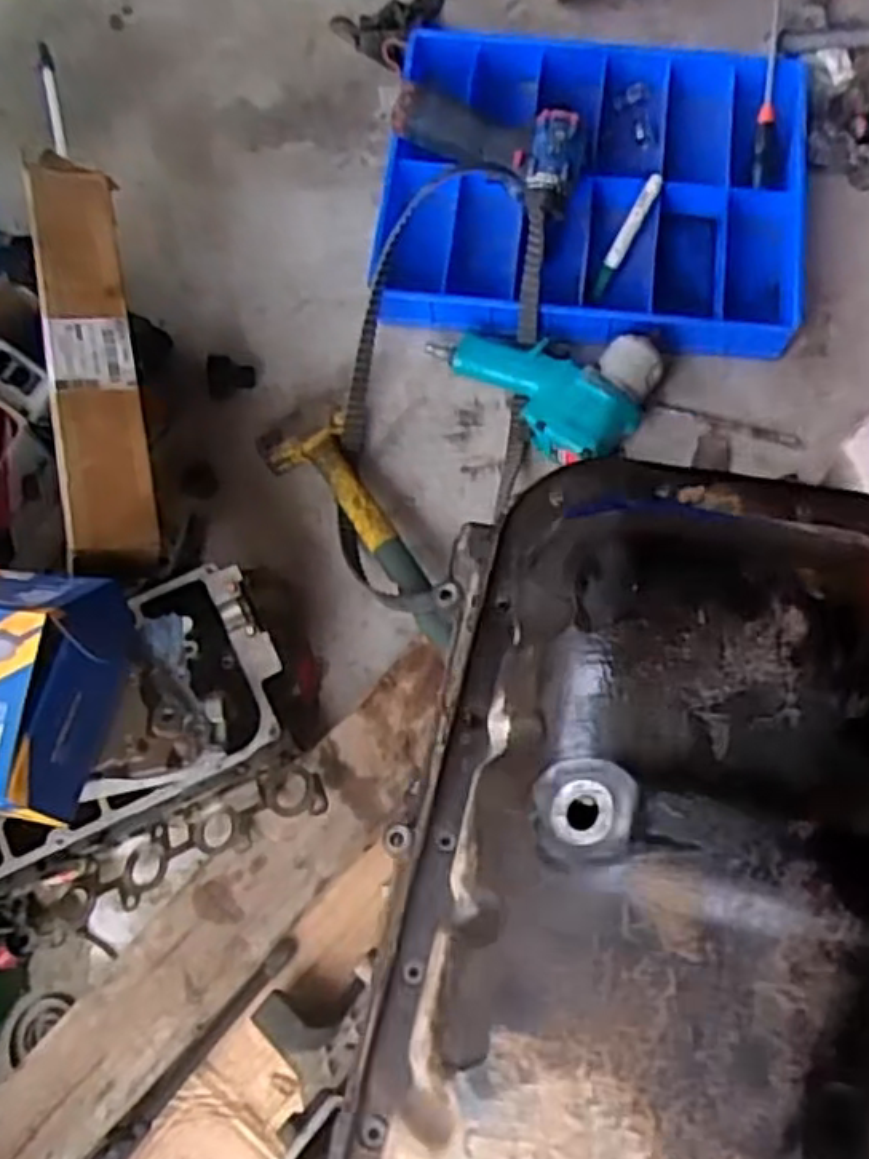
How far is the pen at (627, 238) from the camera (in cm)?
103.4
